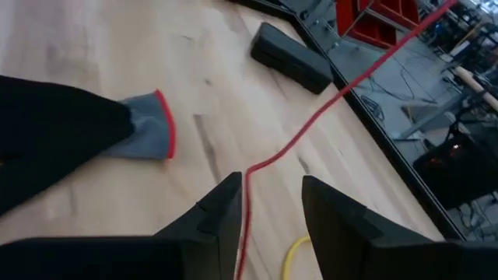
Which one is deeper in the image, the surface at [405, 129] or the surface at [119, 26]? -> the surface at [405, 129]
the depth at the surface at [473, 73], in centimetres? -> 190 cm
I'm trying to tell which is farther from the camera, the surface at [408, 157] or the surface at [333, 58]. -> the surface at [333, 58]
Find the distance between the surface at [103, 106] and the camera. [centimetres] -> 22 cm
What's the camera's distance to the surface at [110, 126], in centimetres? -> 22 cm
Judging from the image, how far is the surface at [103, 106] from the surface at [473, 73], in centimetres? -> 253 cm
